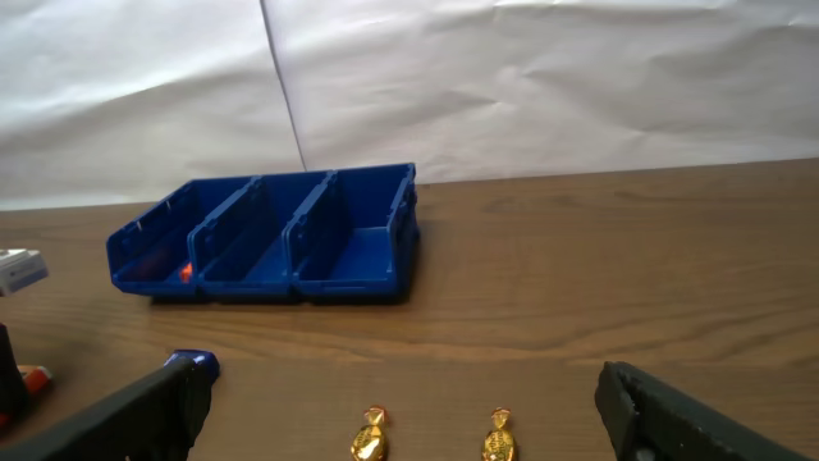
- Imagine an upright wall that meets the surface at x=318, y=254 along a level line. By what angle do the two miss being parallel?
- 5 degrees
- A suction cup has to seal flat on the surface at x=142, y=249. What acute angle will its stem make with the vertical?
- 86 degrees
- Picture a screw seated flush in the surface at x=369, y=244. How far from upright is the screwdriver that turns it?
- 1 degree
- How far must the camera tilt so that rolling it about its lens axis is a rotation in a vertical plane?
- 30 degrees
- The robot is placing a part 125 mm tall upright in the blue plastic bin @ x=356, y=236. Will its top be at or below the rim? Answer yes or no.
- No
